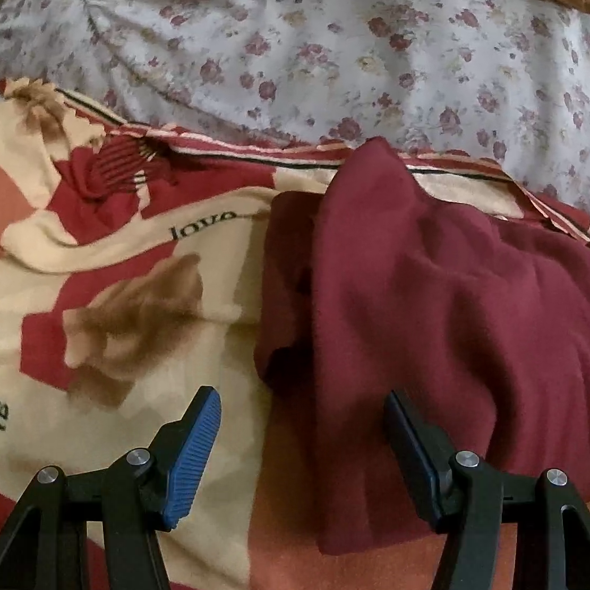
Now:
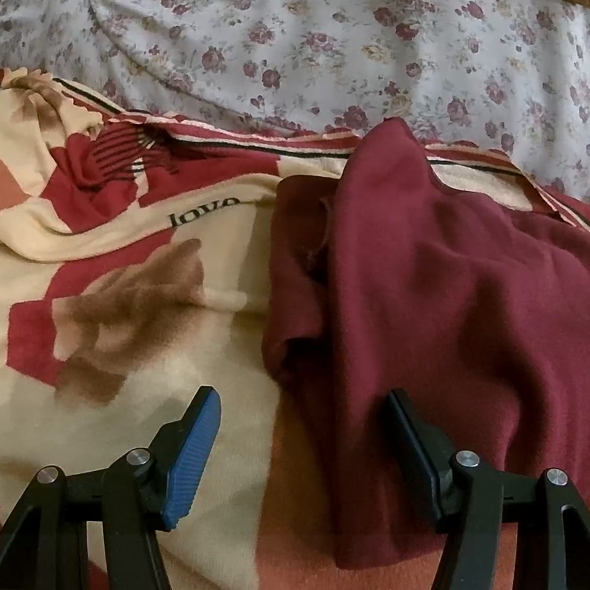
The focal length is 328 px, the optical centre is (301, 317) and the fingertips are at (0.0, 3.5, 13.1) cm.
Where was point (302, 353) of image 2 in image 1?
[290, 362]
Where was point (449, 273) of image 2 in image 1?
[430, 284]
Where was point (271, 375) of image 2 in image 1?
[263, 381]
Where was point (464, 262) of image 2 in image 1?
[446, 274]
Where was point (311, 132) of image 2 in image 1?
[306, 143]
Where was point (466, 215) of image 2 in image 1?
[449, 228]
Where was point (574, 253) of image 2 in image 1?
[560, 261]
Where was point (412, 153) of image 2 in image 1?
[395, 170]
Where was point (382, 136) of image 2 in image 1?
[365, 155]
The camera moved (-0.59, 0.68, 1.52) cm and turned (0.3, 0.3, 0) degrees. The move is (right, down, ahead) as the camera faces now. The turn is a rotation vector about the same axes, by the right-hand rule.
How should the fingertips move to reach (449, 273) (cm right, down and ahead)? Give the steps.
Match in image 1: (430, 284)
Lens distortion: too large to triangulate
Depth ≈ 13.9 cm
Right of the camera ≈ 6.8 cm
Down from the camera ≈ -2.0 cm
Offset = (right, down, depth) - fingertips = (6.8, -2.0, 13.9) - (0.0, 3.5, 13.1) = (6.8, -5.5, 0.8) cm
Is that point where the fingertips would close? no
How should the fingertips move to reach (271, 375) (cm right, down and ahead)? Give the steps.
Match in image 1: (263, 381)
Lens distortion: small
With the camera's turn undone = (263, 381) rotated by (-0.3, -0.3, 0) degrees = (261, 383)
Shift in x = 261 - 271 = -10 px
Pixels from centre = 261 - 301 = -40 px
Depth = (focal length * move right - pixels from centre * move ahead) / shift = (328 * (-0.59) - (-40) * 1.52) / (-10) = (-193.52 - (-60.8)) / (-10) = -132.72 / (-10) = 13.3 cm
Right of the camera = (x - centre x) * depth / focal length = (271 - 301) * 13.3 / 328 = -1.2 cm
Down from the camera = (y - centre y) * depth / focal length = (375 - 317) * 13.3 / 328 = 2.4 cm
Offset = (right, down, depth) - fingertips = (-1.2, 2.4, 13.3) - (0.0, 3.5, 13.1) = (-1.2, -1.1, 0.2) cm
Is that point where the fingertips would close? maybe
